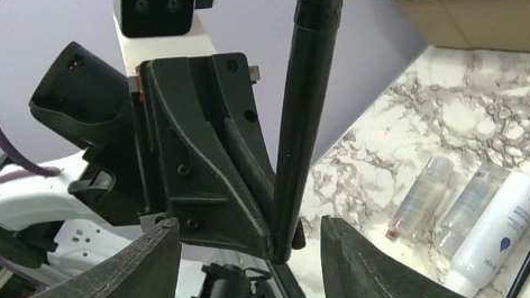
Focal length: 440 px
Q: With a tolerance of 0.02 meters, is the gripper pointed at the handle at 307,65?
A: no
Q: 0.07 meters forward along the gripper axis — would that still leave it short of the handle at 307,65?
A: no
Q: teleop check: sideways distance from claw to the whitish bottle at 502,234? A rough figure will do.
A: 25 centimeters right
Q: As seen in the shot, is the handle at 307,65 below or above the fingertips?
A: above
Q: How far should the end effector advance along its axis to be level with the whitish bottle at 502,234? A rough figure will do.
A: 16 centimeters
